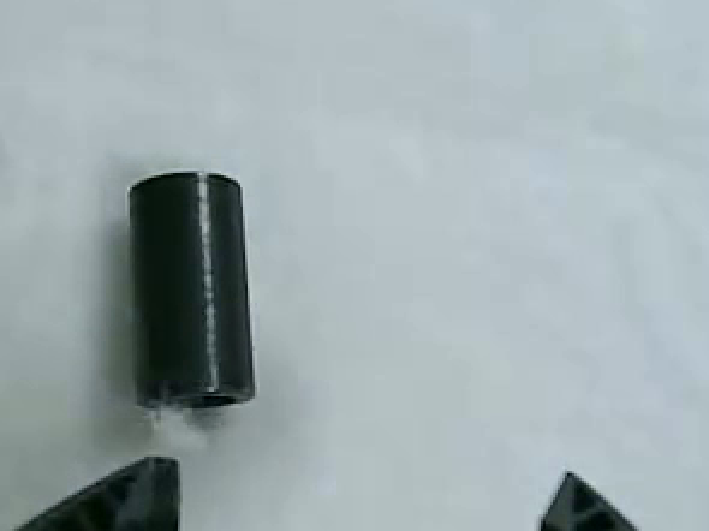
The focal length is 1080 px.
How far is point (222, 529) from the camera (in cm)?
16.9
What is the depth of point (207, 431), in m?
0.171
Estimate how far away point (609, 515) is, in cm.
11.9
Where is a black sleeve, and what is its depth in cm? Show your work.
Pixel: (188, 294)
Edges: (186, 171), (196, 406)
Size in pixels = √((196 - 186)² + (406 - 171)²) = 235 px
True size ≈ 3.5 cm
Depth = focal length × true size / size in pixels = 1080 × 3.5 / 235 = 16.1 cm
